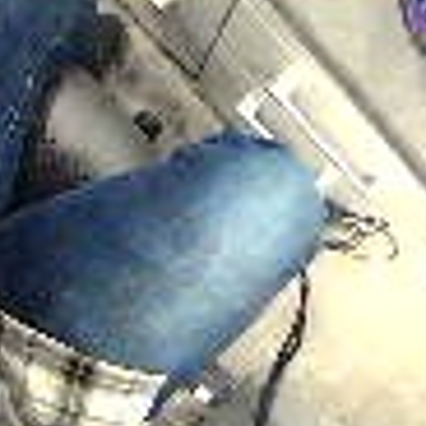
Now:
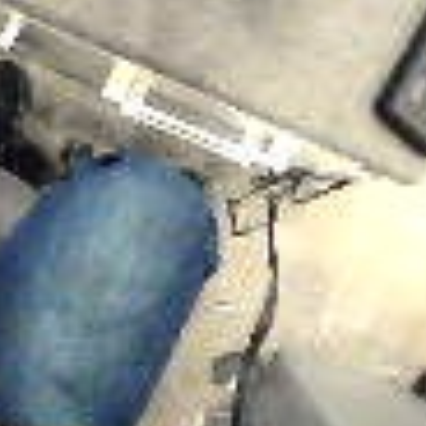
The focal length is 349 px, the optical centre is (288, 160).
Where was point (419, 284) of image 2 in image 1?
[391, 359]
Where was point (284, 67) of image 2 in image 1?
out of view
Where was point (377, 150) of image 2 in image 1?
out of view
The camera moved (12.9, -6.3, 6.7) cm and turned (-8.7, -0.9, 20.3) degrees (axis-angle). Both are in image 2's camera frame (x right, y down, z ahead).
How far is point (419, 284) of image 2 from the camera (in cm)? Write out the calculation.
Same point in image 1: (391, 359)
Lens distortion: too large to triangulate
Depth: about 112.0 cm
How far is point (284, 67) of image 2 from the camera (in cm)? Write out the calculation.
Same point in image 1: out of view, so can't triangulate
Depth: about 27.1 cm
